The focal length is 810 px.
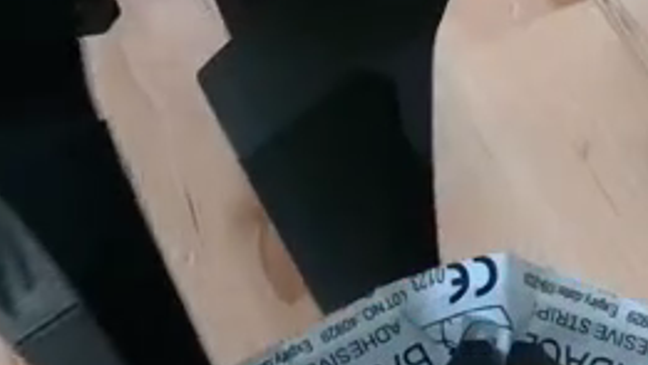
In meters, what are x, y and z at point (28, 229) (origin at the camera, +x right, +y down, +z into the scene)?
(-0.030, 0.005, 0.088)

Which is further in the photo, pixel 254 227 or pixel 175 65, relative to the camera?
pixel 175 65

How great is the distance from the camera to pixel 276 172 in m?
0.141

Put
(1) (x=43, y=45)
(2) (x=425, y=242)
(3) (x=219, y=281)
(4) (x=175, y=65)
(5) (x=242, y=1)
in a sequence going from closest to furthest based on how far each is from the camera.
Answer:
1. (1) (x=43, y=45)
2. (2) (x=425, y=242)
3. (5) (x=242, y=1)
4. (3) (x=219, y=281)
5. (4) (x=175, y=65)

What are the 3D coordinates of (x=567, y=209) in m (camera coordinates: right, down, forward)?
(0.064, 0.007, 0.206)

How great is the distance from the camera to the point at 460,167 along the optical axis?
0.216 m

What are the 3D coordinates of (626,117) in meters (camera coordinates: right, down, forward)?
(0.084, -0.018, 0.217)

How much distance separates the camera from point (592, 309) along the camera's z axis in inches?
4.30

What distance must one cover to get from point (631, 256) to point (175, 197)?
12.1cm

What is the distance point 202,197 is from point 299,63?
0.308 feet

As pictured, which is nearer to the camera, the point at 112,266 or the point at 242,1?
the point at 112,266

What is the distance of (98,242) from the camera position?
9.2 centimetres

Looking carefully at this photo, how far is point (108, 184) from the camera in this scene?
0.308ft

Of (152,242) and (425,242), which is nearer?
(152,242)

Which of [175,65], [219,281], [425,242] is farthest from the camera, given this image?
[175,65]

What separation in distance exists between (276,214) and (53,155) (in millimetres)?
56

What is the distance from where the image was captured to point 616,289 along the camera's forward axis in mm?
195

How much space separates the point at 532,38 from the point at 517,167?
4.3cm

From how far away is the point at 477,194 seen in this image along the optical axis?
211 millimetres

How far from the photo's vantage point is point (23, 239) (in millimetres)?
91

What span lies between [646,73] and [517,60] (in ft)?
0.121

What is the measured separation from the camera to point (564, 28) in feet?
0.765
